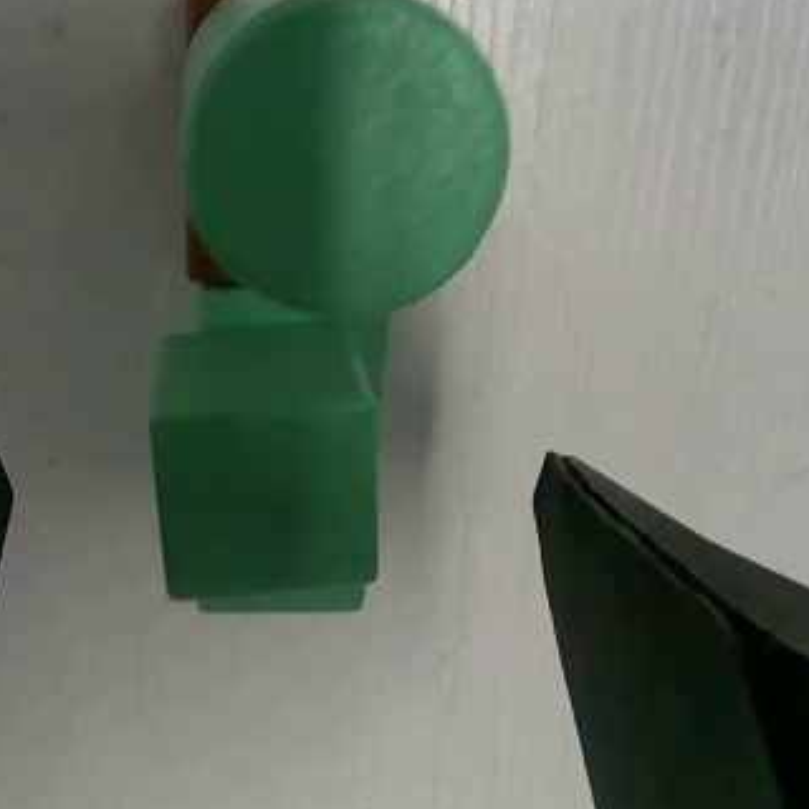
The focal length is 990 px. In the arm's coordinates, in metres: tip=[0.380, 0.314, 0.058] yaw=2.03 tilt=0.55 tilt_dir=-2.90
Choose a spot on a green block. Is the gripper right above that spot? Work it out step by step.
Green block: at (264, 408)
Spot straight below the gripper: (269, 476)
Gap right in the image ≈ -0.002 m
Gap up in the image ≈ 0.018 m
Image right, in the arm's axes = (cos(yaw), sin(yaw)) = (cos(2.03), sin(2.03)) = (-0.443, 0.896)
Image up, in the arm's axes = (-sin(yaw), cos(yaw)) = (-0.896, -0.443)
Move = gap right * image right + gap up * image up = -0.002 * (-0.443, 0.896) + 0.018 * (-0.896, -0.443) = (-0.015, -0.010) m
Target = tip + move = (0.380, 0.314) + (-0.015, -0.010) = (0.365, 0.304) m
Length of the move = sqrt((-0.015)^2 + (-0.010)^2) = 0.018 m
Lined up (within 0.02 m)? 0.018 < 0.02, so yes
